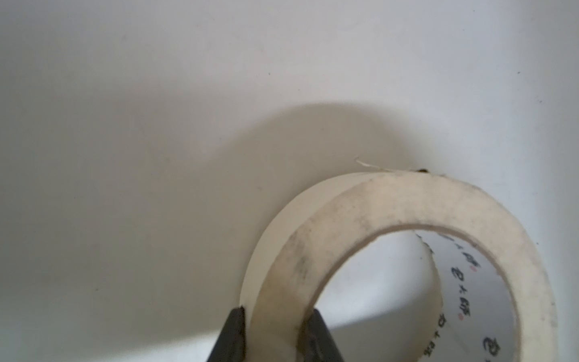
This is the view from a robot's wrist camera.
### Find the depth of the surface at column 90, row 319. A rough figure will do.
Looks like 10 cm.

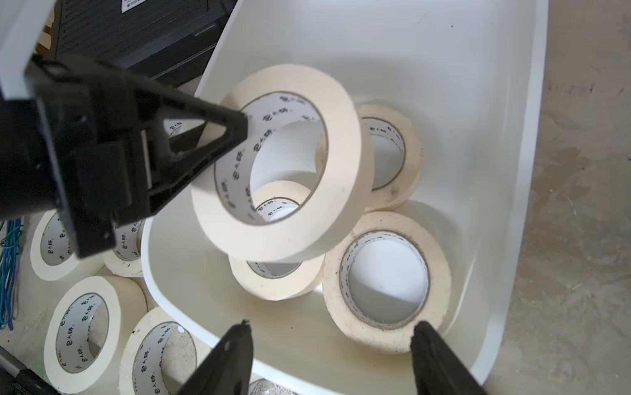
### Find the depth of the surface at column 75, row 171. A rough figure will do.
Looks like 12 cm.

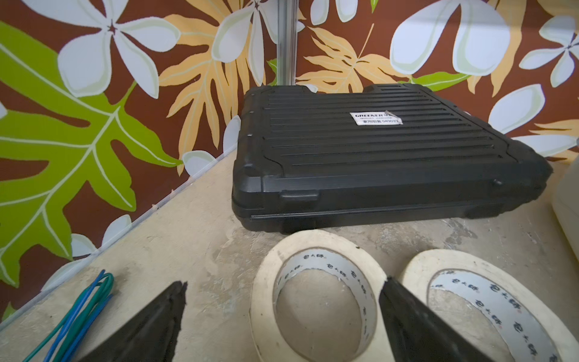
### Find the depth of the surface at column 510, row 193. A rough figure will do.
Looks like 22 cm.

